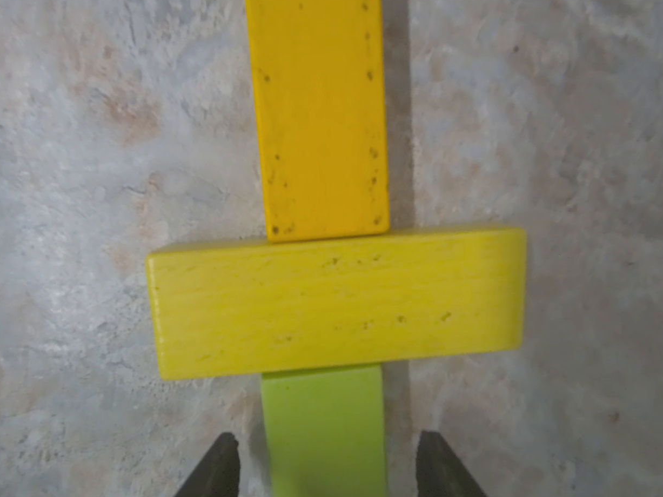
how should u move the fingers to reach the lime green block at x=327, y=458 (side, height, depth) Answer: left 0.1 cm, then down 0.2 cm, then back 0.1 cm
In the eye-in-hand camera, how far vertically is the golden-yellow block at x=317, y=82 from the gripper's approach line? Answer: up 8.1 cm
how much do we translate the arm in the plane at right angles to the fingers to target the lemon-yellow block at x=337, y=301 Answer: right 0.2 cm, then up 3.5 cm
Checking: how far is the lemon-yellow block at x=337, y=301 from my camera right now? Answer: 9.1 cm
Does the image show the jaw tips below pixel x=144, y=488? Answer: no
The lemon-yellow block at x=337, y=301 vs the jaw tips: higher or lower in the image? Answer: higher
